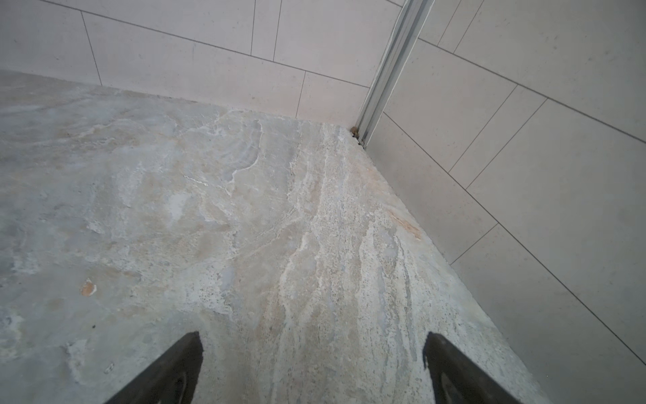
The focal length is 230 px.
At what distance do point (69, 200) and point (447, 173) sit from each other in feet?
1.46

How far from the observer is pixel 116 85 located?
1.160ft

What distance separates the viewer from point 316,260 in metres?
0.22

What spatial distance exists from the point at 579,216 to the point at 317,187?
0.905ft

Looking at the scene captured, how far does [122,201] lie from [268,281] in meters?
0.15

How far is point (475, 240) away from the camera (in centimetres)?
31.2

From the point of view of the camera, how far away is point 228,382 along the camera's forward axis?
0.452ft

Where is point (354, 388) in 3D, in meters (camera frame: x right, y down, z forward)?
(0.028, 0.113, 0.156)

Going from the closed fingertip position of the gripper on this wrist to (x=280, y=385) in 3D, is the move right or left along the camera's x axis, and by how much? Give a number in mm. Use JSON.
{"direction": "left", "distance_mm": 21}

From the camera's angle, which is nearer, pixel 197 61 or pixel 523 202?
pixel 523 202

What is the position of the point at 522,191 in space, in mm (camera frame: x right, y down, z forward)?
(247, -23, 269)

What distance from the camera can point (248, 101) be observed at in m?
0.42

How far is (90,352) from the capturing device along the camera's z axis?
129 mm

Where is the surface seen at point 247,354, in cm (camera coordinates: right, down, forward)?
(-4.4, 8.8, 15.1)

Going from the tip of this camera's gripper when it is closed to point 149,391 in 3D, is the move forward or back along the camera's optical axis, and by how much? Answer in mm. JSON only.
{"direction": "back", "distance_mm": 31}

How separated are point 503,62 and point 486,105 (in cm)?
4.8

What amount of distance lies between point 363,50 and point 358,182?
273 mm

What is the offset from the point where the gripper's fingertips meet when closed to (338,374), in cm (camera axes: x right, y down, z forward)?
(1.8, 5.6, 6.5)

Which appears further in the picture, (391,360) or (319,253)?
(319,253)

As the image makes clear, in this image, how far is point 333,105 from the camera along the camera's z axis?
487mm

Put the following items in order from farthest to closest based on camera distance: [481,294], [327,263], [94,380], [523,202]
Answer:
[481,294] > [523,202] > [327,263] > [94,380]

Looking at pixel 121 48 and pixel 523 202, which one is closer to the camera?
pixel 523 202

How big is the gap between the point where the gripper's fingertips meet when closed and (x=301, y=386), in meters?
0.08

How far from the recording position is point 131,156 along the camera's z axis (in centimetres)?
24.3

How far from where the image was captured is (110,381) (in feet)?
0.41

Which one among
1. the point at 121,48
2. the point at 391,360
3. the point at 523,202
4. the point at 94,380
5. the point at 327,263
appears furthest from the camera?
the point at 121,48

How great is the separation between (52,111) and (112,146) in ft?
0.28
